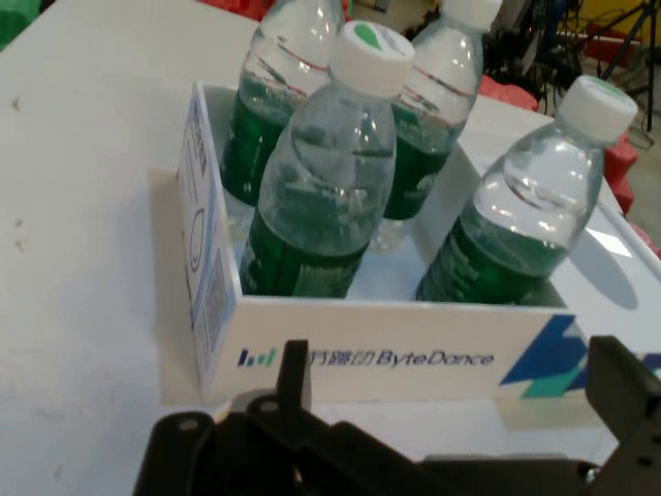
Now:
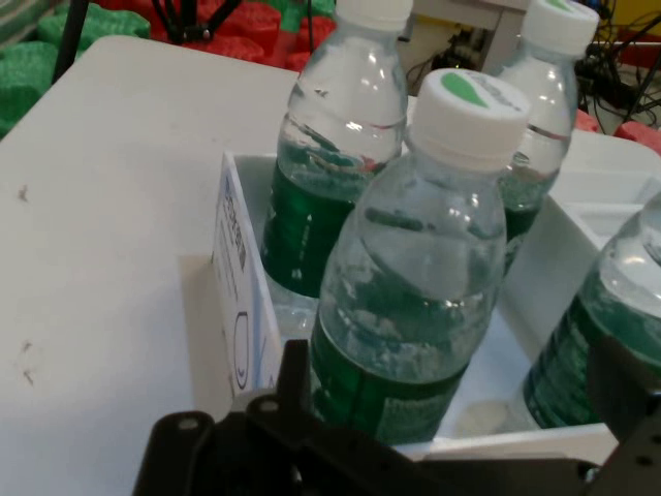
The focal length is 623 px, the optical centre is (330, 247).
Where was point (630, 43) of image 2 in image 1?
[595, 37]
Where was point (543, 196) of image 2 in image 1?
[453, 143]
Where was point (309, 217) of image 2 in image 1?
[260, 139]
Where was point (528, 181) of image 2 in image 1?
[438, 128]
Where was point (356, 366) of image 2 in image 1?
[281, 239]
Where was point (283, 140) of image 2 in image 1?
[244, 73]
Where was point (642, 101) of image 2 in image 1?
hidden
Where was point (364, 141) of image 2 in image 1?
[309, 79]
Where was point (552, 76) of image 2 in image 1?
[463, 45]
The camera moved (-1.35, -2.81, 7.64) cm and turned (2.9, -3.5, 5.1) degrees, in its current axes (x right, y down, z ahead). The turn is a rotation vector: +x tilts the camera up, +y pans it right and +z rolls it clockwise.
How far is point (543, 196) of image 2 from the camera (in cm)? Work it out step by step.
In image 1: (453, 143)
Lens distortion: small
With the camera's turn undone = (453, 143) rotated by (-2.9, 3.5, -5.1) degrees = (483, 162)
Shift in x = 483 − 543 = -60 px
Pixels from centre = 483 − 330 = 153 px
Depth = (focal length × move right − pixels from centre × move ahead) / shift = (623 × (-1.35) − 153 × 7.64) / (-60) = (-841.05 − 1168.92) / (-60) = -2009.97 / (-60) = 33.5 cm
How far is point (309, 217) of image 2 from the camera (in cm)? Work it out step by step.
In image 1: (260, 139)
Lens distortion: small
With the camera's turn undone = (260, 139) rotated by (-2.9, 3.5, -5.1) degrees = (291, 177)
Shift in y = 177 − 217 = -40 px
Pixels from centre = 177 − 247 = -70 px
Depth = (focal length × move down − pixels from centre × move ahead) / shift = (623 × (-2.81) − (-70) × 7.64) / (-40) = (-1750.63 − (-534.8)) / (-40) = -1215.83 / (-40) = 30.4 cm
